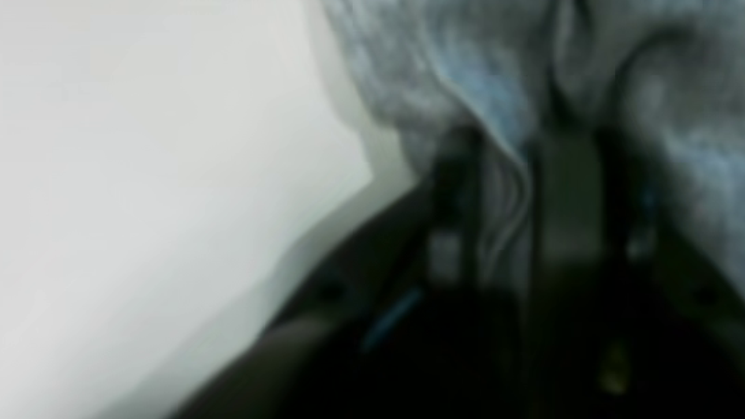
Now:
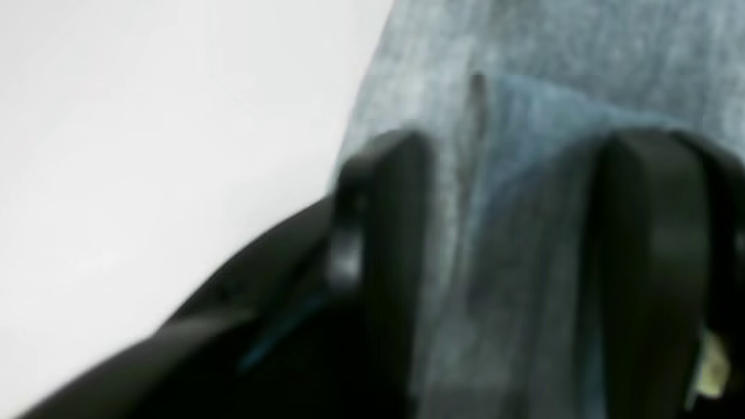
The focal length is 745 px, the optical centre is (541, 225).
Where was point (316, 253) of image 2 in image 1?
on the gripper
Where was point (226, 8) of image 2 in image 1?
out of view
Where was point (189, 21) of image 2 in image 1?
out of view
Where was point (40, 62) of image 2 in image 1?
out of view
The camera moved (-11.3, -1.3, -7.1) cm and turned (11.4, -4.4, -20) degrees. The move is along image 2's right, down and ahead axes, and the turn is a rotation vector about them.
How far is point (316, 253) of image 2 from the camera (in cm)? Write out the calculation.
Match in image 1: it moves with the camera, so can't triangulate
Depth ≈ 9.2 cm
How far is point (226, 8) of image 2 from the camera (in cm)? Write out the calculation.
Match in image 1: out of view, so can't triangulate
Depth ≈ 14.6 cm
